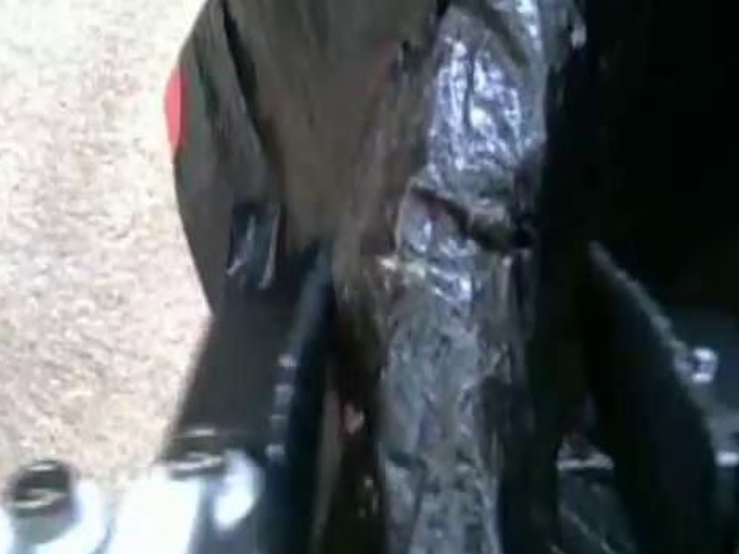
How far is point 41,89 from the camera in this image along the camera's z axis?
409 mm

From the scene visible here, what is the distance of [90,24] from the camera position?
424 millimetres

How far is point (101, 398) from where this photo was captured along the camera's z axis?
1.192 feet

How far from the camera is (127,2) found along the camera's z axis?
431 millimetres

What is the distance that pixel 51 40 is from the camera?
0.419 m

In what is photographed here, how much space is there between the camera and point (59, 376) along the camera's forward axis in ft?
1.195
